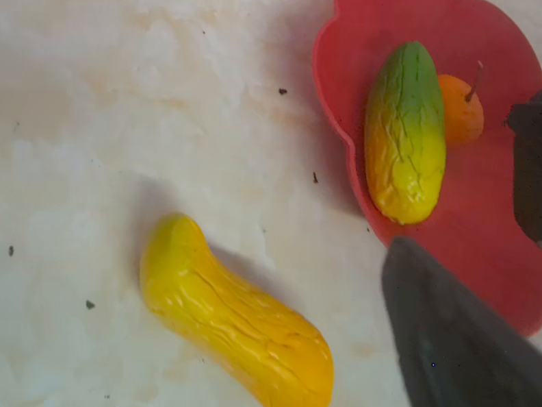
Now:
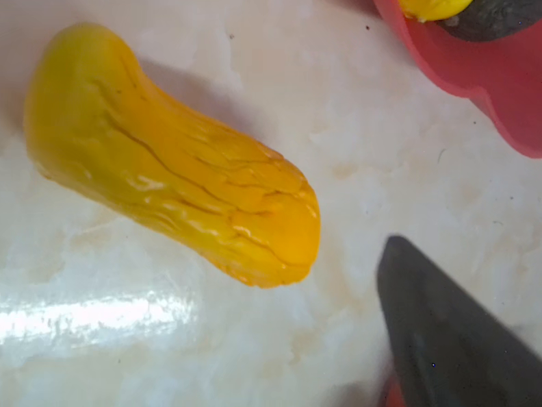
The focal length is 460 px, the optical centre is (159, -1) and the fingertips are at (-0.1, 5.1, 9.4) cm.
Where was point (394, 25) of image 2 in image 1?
[367, 221]
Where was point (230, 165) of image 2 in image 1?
[264, 310]
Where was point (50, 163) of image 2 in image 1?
[154, 302]
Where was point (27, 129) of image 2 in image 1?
[139, 281]
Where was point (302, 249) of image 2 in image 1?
[319, 380]
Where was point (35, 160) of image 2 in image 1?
[145, 301]
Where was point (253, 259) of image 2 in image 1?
[283, 379]
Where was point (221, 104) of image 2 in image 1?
[261, 279]
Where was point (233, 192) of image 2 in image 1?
[266, 326]
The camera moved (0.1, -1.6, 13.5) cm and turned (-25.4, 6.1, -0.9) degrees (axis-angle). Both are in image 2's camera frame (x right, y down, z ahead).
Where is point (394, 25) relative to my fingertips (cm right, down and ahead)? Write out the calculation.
Same point in image 1: (367, 221)
Lens distortion: small
Without the rotation = (367, 221) rotated by (25.4, -6.1, 0.9) degrees = (291, 0)
Shift in x = 291 - 394 = -103 px
Pixels from centre = 291 - 159 = 132 px
Depth = (focal length * move right - pixels from centre * move ahead) / shift = (460 * 0.1 - 132 * 13.5) / (-103) = (46 - 1782) / (-103) = -1736 / (-103) = 16.9 cm
Right of the camera = (x - centre x) * depth / focal length = (394 - 159) * 16.9 / 460 = 8.6 cm
Down from the camera = (y - centre y) * depth / focal length = (25 - (-1)) * 16.9 / 460 = 1.0 cm
From the fingertips = (right, down, depth) - fingertips = (8.6, 1.0, 16.9) - (-0.1, 5.1, 9.4) = (8.7, -4.1, 7.5) cm
Between the fingers? no
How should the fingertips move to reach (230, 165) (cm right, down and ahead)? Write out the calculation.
Same point in image 1: (264, 310)
Lens distortion: small, but non-square pixels can throw off triangulation
Depth ≈ 14.6 cm
Right of the camera ≈ 2.3 cm
Down from the camera ≈ 4.9 cm
From the fingertips = (right, down, depth) - fingertips = (2.3, 4.9, 14.6) - (-0.1, 5.1, 9.4) = (2.4, -0.2, 5.2) cm
Between the fingers? no
